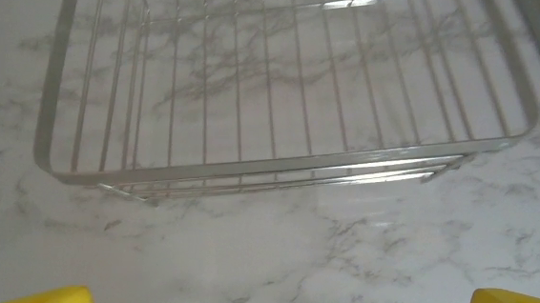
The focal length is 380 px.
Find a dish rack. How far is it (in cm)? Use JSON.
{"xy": [234, 61], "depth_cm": 39.3}
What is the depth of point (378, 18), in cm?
40.5
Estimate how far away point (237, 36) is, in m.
0.408
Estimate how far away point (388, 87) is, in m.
0.368
